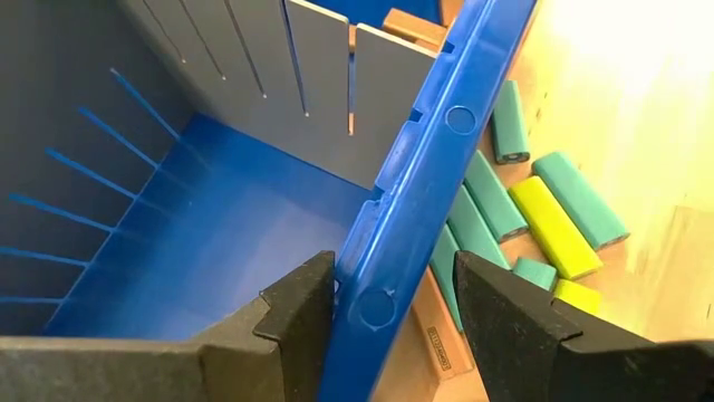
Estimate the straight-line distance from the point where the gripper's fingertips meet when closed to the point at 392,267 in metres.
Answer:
0.015

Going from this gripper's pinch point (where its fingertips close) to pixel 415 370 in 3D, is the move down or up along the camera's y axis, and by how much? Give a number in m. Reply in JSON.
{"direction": "down", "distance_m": 0.095}

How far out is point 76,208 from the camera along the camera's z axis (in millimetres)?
258

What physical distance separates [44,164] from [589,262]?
34.8 cm

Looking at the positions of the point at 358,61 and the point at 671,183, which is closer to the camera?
the point at 358,61

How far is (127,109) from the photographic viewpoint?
10.03 inches

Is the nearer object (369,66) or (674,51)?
(369,66)

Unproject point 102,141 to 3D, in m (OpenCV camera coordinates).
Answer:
(-0.178, -0.043, 0.246)

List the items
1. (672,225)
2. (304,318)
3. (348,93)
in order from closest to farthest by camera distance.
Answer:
(304,318) < (348,93) < (672,225)

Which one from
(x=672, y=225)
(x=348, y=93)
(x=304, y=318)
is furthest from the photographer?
(x=672, y=225)

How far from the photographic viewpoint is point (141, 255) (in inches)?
11.45

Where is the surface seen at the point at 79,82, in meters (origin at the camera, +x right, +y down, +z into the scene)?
(-0.171, -0.074, 0.218)

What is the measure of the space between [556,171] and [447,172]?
196mm

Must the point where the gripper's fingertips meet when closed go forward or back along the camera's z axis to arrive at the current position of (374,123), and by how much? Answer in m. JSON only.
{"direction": "forward", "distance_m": 0.087}

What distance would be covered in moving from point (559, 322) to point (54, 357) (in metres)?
0.072

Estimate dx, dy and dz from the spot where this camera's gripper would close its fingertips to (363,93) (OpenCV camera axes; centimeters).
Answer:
(-0.9, -7.4, 7.0)

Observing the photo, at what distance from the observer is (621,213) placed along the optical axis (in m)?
0.249

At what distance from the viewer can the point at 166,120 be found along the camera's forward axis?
28.9 centimetres

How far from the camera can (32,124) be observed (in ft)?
0.667

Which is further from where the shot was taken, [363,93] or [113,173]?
[113,173]

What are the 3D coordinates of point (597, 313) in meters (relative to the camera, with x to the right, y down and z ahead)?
(0.151, 0.069, 0.227)

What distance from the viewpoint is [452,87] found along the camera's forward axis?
0.108 metres

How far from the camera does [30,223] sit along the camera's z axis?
23.4 cm

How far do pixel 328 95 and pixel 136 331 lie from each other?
0.754ft

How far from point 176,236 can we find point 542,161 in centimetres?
29.2

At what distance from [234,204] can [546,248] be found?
0.782 ft

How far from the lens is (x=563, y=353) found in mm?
58
